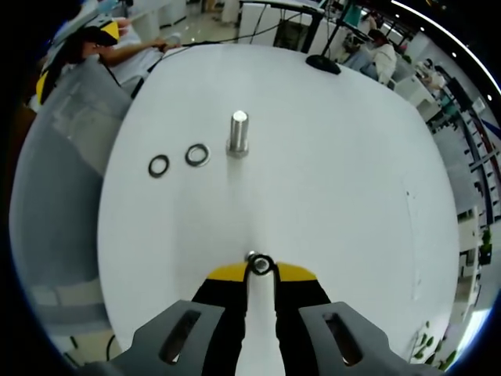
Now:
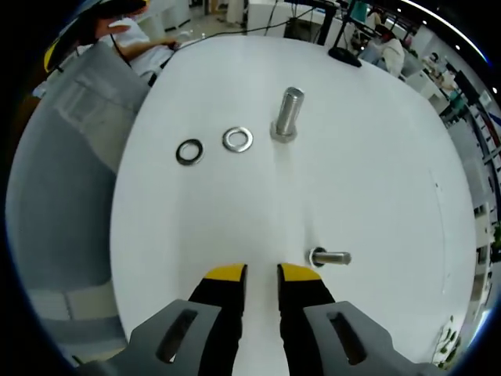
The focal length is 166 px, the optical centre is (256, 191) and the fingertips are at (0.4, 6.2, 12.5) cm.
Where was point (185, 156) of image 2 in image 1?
[155, 170]
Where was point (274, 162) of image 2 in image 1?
[227, 176]
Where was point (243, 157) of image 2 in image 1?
[201, 171]
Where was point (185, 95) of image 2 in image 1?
[160, 112]
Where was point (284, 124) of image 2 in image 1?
[236, 142]
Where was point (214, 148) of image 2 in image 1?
[179, 162]
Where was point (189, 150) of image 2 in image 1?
[158, 164]
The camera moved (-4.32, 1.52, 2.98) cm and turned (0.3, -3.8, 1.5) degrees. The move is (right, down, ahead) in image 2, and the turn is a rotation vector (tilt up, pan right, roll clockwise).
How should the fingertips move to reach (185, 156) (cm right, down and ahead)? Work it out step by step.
Match in image 1: (155, 170)
Lens distortion: significant, but it mostly cancels in the depth
With the camera's turn undone = (155, 170) rotated by (-0.3, 3.8, -1.5) degrees = (169, 174)
Shift in y = 174 - 156 = 18 px
Pixels from centre = 174 - 191 = -17 px
Depth = (focal length · move down - pixels from centre · move ahead) / shift = (166 · 1.52 - (-17) · 2.98) / 18 = (252.32 - (-50.66)) / 18 = 302.98 / 18 = 16.8 cm
Right of the camera ≈ -7.8 cm
Down from the camera ≈ -3.8 cm
From the fingertips = (right, down, depth) - fingertips = (-7.8, -3.8, 16.8) - (0.4, 6.2, 12.5) = (-8.2, -10.0, 4.3) cm
Between the fingers? no
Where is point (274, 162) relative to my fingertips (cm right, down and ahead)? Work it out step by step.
Match in image 1: (227, 176)
Lens distortion: small
With the camera's turn undone = (227, 176) rotated by (-0.3, 3.8, -1.5) degrees = (238, 178)
Shift in x = 238 - 274 = -36 px
Pixels from centre = 238 - 256 = -18 px
Depth = (focal length · move right - pixels from centre · move ahead) / shift = (166 · (-4.32) - (-18) · 2.98) / (-36) = (-717.12 - (-53.64)) / (-36) = -663.48 / (-36) = 18.4 cm
Right of the camera = (x - centre x) · depth / focal length = (274 - 256) · 18.4 / 166 = 2.0 cm
Down from the camera = (y - centre y) · depth / focal length = (162 - 191) · 18.4 / 166 = -3.2 cm
From the fingertips = (right, down, depth) - fingertips = (2.0, -3.2, 18.4) - (0.4, 6.2, 12.5) = (1.6, -9.4, 5.9) cm
Between the fingers? no
